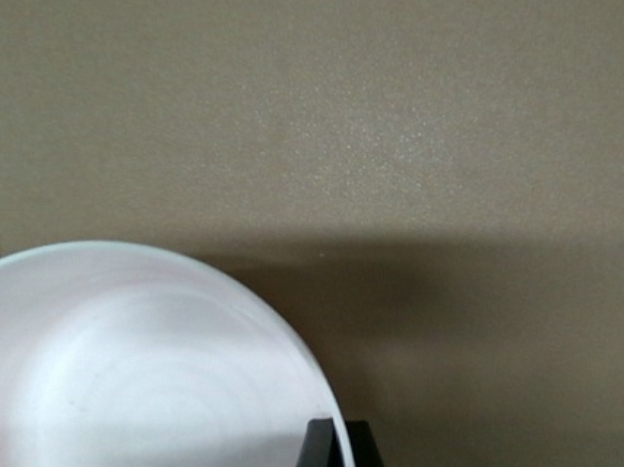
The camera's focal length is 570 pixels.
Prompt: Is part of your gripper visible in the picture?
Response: Yes, at the bottom edge.

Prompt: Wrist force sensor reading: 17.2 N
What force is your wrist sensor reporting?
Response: 17.2 N

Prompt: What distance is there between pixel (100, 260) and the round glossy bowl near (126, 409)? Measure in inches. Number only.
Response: 2.4

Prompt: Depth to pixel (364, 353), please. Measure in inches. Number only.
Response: 6.5

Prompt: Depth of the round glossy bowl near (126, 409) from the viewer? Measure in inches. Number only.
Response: 7.3

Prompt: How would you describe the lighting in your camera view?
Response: The lighting is fairly dim, with a soft shadow across the right side of the surface.

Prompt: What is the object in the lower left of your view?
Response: It is a round white dish, like a bowl or plate, cut off by the edge of the picture.

